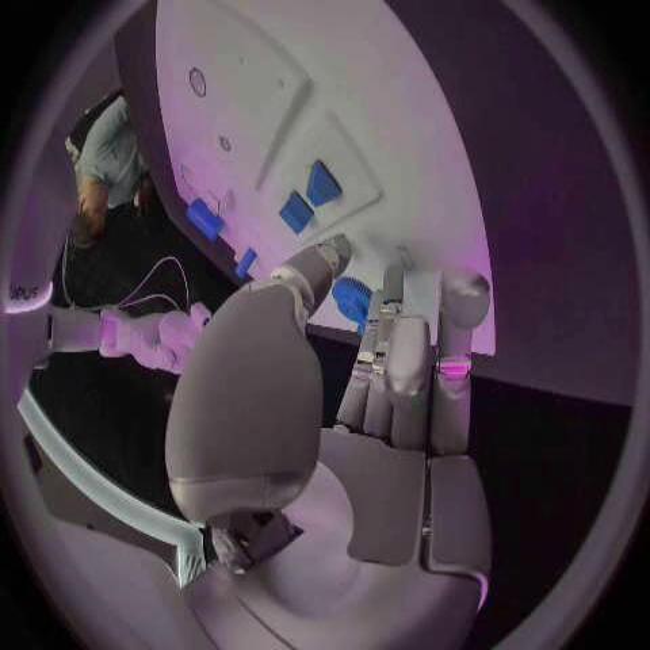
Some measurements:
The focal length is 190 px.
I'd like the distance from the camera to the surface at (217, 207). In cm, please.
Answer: 19.3 centimeters
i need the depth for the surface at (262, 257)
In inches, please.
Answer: 11.2 inches
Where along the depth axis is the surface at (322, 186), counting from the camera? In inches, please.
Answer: 4.0 inches
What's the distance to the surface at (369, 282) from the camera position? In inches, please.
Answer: 7.4 inches
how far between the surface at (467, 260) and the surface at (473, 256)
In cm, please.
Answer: 0.6 centimeters
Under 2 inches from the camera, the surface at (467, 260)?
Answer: no
